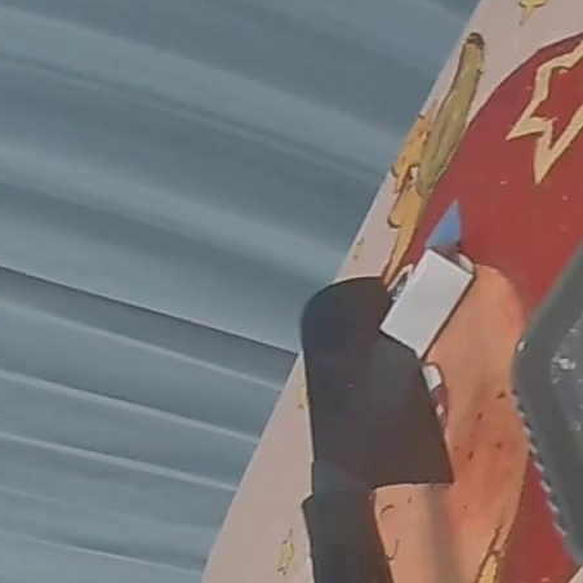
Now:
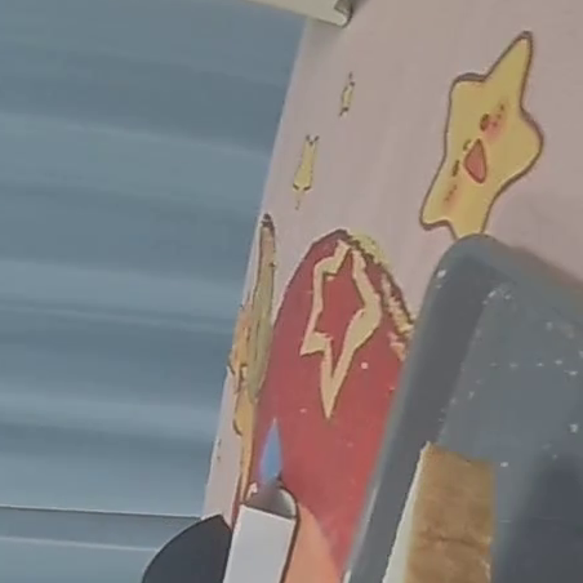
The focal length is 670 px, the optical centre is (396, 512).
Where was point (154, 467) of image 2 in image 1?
[252, 286]
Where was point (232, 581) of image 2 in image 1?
[389, 327]
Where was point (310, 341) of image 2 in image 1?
[523, 125]
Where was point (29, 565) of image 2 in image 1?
[106, 360]
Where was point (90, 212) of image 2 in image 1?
[259, 24]
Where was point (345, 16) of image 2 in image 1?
out of view
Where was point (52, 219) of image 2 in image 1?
[220, 22]
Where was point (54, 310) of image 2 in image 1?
[197, 112]
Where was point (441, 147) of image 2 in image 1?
out of view
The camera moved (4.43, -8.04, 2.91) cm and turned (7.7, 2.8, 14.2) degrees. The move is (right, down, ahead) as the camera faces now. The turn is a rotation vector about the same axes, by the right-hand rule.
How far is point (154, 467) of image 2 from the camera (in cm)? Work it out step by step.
Match in image 1: (252, 286)
Lens distortion: too large to triangulate
Estimated depth ~ 112.3 cm
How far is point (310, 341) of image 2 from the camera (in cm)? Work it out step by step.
Match in image 1: (523, 125)
Lens distortion: too large to triangulate
Estimated depth ~ 29.9 cm
